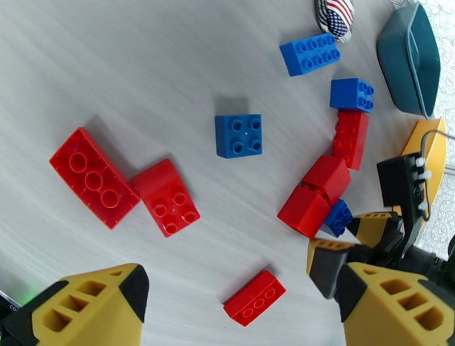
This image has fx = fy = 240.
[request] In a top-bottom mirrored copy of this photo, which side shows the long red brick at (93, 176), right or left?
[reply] left
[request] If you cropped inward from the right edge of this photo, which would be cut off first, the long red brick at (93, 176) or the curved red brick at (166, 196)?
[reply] the curved red brick
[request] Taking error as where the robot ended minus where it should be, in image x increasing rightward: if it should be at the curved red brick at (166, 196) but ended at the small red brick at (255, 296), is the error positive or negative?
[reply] positive
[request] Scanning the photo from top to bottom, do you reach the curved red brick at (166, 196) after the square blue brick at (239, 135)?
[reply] yes
